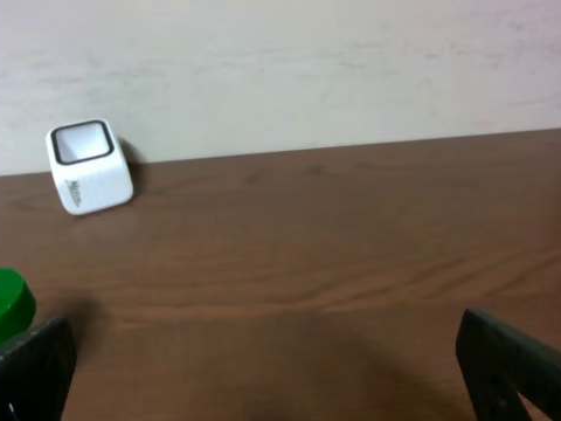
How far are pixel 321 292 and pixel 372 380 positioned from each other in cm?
9.0

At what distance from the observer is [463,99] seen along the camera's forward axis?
59.6 centimetres

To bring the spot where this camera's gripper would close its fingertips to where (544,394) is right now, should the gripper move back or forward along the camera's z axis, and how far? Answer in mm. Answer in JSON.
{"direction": "back", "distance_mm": 25}

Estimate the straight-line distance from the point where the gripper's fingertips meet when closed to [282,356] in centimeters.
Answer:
20.0

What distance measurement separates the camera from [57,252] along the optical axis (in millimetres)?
406

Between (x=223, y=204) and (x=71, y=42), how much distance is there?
310 millimetres

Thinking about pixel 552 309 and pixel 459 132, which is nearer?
pixel 552 309

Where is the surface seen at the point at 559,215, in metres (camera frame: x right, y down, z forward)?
(0.297, 0.006, 0.418)

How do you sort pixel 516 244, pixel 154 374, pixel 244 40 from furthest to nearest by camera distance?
1. pixel 244 40
2. pixel 516 244
3. pixel 154 374

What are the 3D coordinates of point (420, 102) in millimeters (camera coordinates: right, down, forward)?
(214, -166, 592)

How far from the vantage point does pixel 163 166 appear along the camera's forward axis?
58.7 centimetres

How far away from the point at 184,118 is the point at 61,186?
0.21 m

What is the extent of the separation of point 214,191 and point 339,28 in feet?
0.93

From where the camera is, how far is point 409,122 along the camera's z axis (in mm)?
606

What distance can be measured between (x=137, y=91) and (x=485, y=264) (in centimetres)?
49.4

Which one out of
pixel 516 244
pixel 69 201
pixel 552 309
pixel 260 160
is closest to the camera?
pixel 552 309

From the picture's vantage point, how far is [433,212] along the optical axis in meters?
0.44

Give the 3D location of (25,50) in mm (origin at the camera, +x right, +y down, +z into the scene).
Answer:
(-354, -221, 502)

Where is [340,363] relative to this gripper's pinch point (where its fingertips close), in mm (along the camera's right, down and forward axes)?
(48, 75, 179)

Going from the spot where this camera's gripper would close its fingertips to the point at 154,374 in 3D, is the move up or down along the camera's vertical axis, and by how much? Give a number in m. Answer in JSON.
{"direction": "down", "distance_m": 0.085}

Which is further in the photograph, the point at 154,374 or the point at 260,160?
the point at 260,160

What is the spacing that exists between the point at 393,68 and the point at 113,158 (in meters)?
0.41

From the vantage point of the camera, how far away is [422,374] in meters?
0.26

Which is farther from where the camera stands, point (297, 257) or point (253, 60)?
point (253, 60)

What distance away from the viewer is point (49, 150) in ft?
1.50

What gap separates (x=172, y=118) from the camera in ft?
1.87

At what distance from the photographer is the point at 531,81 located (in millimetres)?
589
